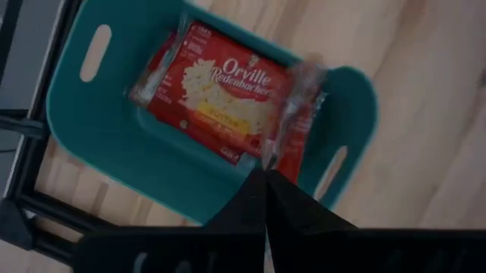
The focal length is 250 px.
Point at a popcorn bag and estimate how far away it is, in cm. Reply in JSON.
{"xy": [206, 86], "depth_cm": 28.1}
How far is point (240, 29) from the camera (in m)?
0.243
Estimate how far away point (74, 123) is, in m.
0.235
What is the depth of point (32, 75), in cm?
32.7
